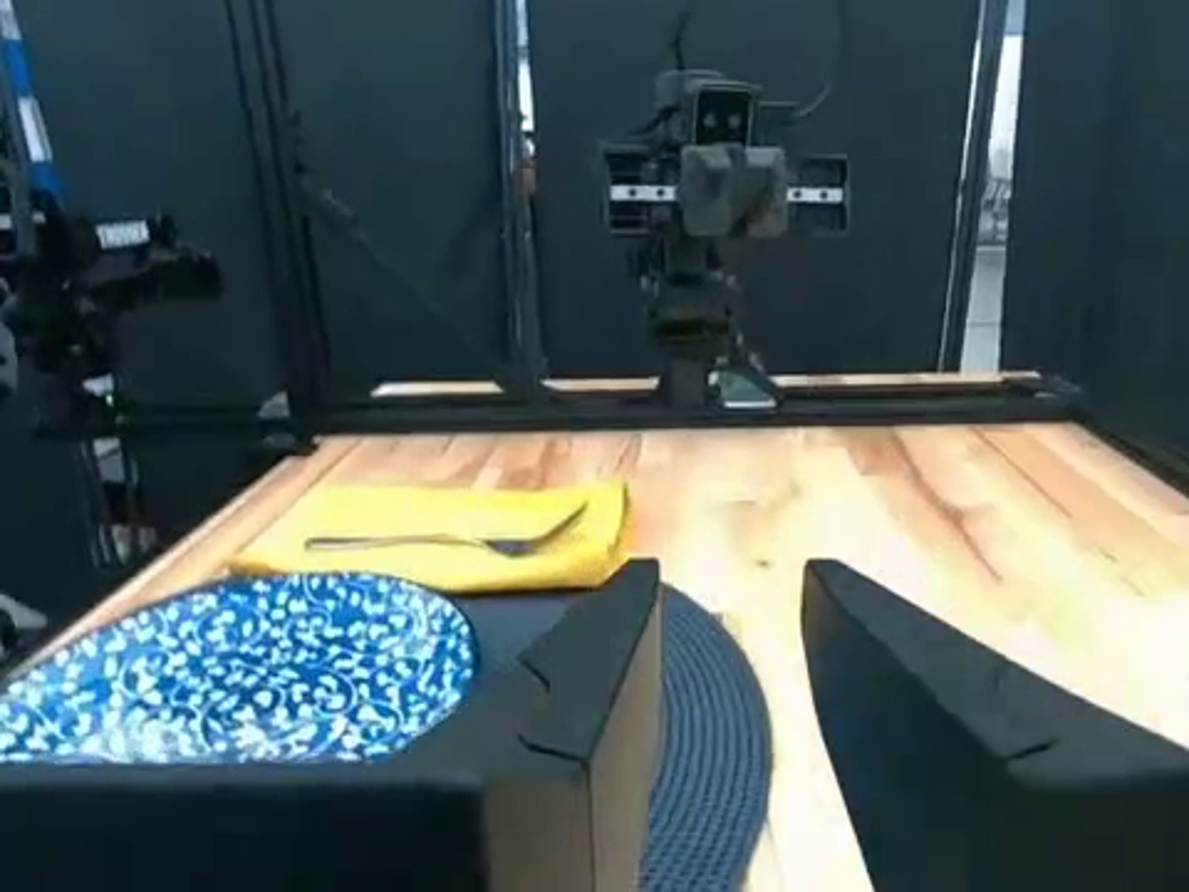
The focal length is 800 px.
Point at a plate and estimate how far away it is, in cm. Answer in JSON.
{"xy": [305, 667], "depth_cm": 38.5}
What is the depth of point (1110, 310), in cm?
166.6
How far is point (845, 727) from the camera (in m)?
0.087
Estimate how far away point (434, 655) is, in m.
0.383
